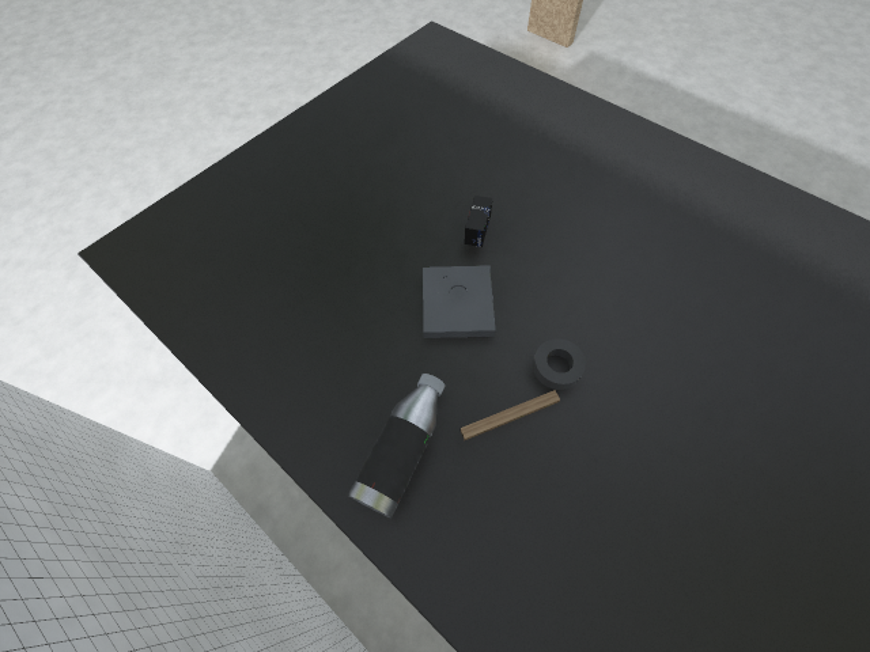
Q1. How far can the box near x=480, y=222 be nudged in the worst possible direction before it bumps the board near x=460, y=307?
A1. ~0.044m

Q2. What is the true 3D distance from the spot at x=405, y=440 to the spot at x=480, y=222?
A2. ~0.324m

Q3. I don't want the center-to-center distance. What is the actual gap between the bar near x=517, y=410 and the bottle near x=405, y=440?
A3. ~0.030m

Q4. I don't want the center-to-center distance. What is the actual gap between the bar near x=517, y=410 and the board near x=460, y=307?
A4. ~0.097m

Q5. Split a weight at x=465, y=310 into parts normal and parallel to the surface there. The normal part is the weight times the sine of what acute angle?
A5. ~90 degrees

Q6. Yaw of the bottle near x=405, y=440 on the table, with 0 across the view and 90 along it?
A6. ~65 degrees

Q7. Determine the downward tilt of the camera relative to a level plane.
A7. ~61 degrees

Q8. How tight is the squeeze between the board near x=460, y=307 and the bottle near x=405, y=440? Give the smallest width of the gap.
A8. ~0.064m

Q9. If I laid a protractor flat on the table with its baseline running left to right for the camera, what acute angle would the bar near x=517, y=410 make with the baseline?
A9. ~22 degrees

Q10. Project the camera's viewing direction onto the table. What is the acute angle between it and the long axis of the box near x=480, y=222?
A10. ~17 degrees

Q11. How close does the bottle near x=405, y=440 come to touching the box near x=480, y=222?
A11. ~0.225m

